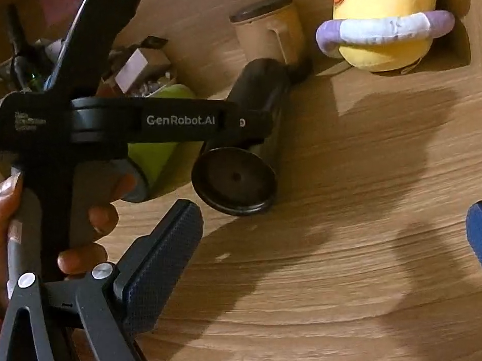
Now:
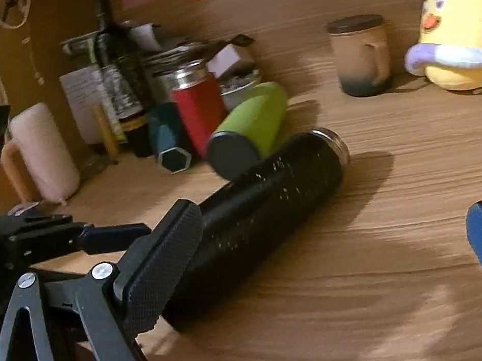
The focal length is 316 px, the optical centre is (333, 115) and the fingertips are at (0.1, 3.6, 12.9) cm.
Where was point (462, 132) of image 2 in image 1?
[394, 122]
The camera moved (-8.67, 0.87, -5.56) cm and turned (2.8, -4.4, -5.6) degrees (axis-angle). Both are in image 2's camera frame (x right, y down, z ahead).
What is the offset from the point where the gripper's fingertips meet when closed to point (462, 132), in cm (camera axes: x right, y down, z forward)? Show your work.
Match in image 1: (394, 122)
Lens distortion: too large to triangulate
Depth ≈ 33.7 cm
Right of the camera ≈ 14.7 cm
Down from the camera ≈ 1.9 cm
From the fingertips = (right, down, depth) − fingertips = (14.7, 1.9, 33.7) − (0.1, 3.6, 12.9) = (14.6, -1.7, 20.8) cm
Between the fingers? no
